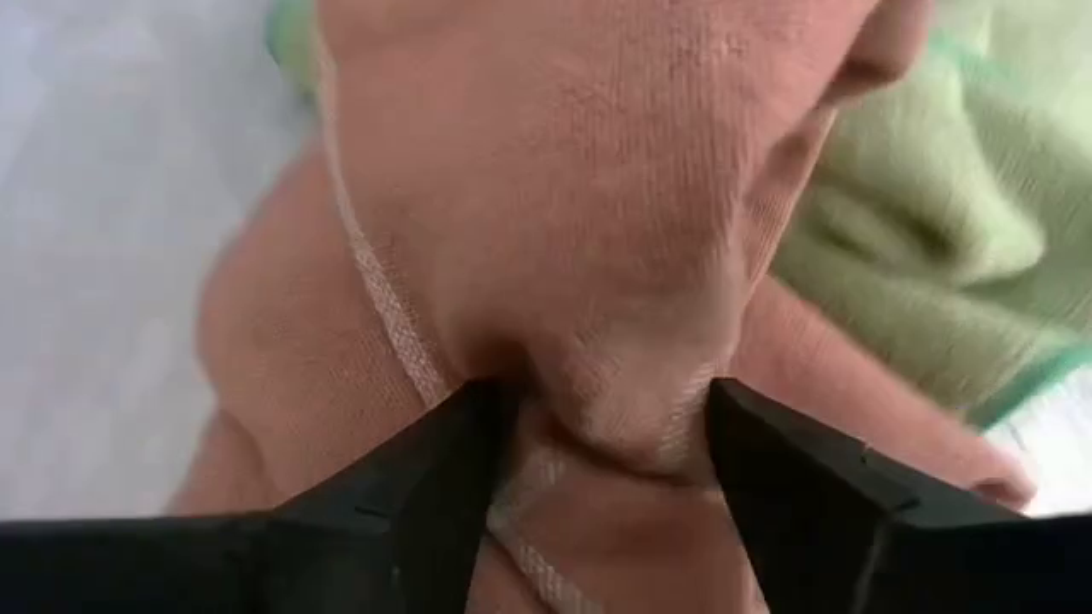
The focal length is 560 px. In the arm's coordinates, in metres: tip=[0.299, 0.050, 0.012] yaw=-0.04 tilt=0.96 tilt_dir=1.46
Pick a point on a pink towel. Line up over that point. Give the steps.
Pink towel: pixel (589, 410)
Going straight down, the gripper lands at: (607, 405)
Offset right in the image ~ -0.005 m
Offset up in the image ~ -0.006 m
Image right, in the arm's axes = (cos(yaw), sin(yaw)) = (cos(-0.04), sin(-0.04)) = (0.999, -0.040)
Image up, in the arm's axes = (-sin(yaw), cos(yaw)) = (0.040, 0.999)
Move = offset right * image right + offset up * image up = -0.005 * (0.999, -0.040) + (-0.006) * (0.040, 0.999) = (-0.005, -0.006) m
Goal = tip + move = (0.299, 0.050) + (-0.005, -0.006) = (0.294, 0.044) m
Length of the move = sqrt((-0.005)**2 + (-0.006)**2) = 0.008 m
Lined up already (within 0.02 m)? 0.008 < 0.02, so yes
